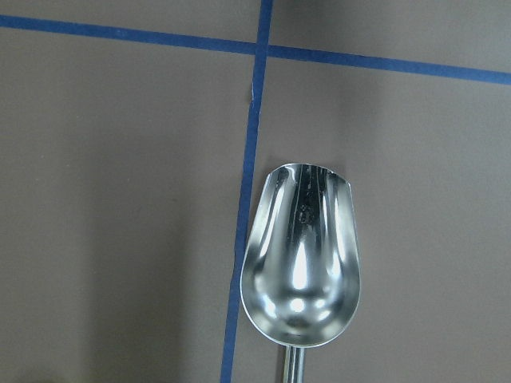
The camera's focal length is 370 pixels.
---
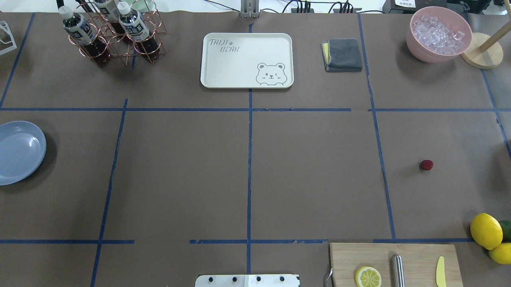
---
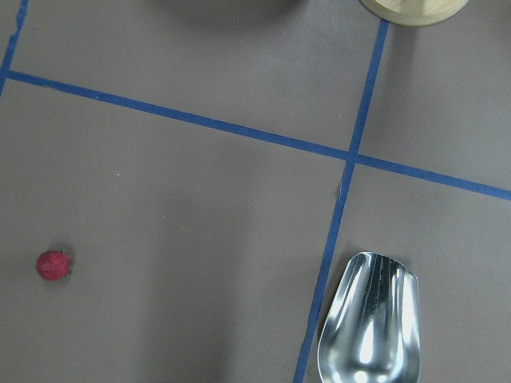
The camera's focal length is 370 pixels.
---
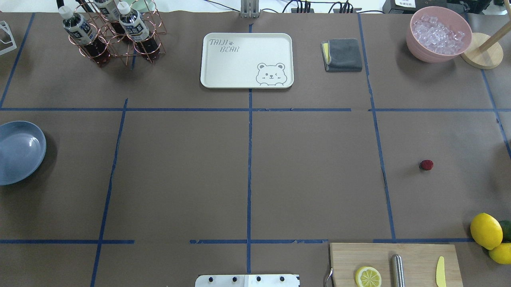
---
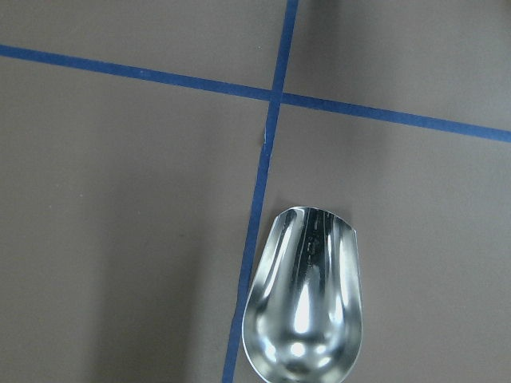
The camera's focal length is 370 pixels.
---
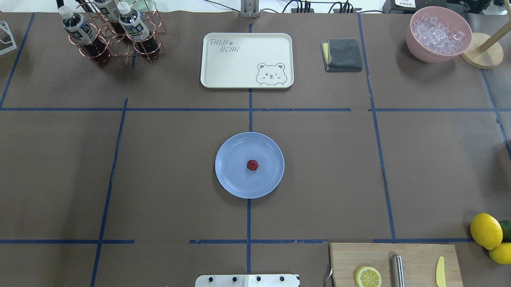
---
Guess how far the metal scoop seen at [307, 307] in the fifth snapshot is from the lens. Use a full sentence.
The metal scoop seen at [307, 307] in the fifth snapshot sits 12.5 inches from the camera.
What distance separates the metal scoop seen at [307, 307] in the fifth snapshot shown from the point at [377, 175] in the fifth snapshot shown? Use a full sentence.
A string stretched from the metal scoop seen at [307, 307] in the fifth snapshot shown to the point at [377, 175] in the fifth snapshot shown would measure 5.3 inches.
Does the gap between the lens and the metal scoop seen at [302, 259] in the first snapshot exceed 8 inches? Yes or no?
Yes.
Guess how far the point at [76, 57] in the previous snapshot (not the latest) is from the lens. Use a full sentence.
Relative to the camera, the point at [76, 57] in the previous snapshot (not the latest) sits at a depth of 13.2 inches.
